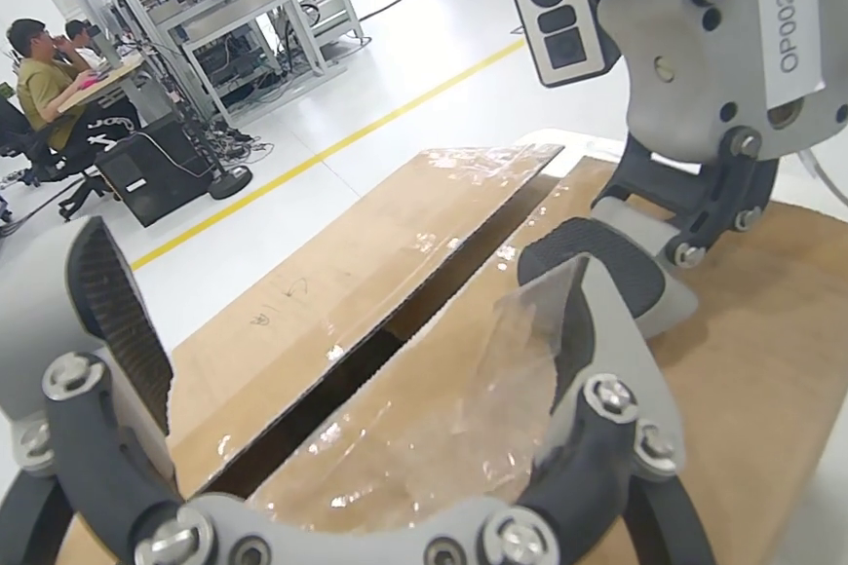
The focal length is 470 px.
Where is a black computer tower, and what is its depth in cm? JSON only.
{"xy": [153, 169], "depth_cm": 252.5}
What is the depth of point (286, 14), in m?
3.53
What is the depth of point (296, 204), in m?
2.14
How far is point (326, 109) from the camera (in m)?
2.99
